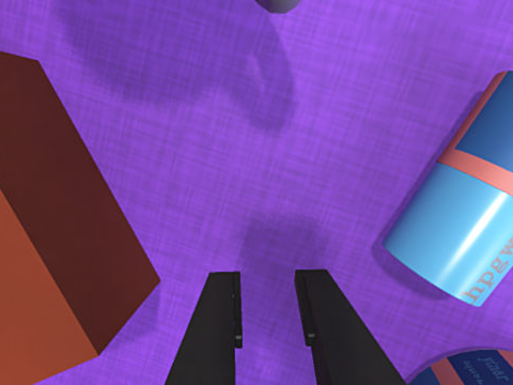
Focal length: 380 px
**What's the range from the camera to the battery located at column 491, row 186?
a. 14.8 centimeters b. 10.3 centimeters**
b

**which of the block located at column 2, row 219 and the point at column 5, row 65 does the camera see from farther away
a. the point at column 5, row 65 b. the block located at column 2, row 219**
a

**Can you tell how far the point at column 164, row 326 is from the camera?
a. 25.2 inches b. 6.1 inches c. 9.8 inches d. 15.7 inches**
b

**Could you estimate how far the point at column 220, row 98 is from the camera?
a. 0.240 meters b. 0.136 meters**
b

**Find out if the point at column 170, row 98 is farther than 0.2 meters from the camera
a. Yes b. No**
b

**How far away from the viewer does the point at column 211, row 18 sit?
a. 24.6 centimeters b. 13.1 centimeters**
b

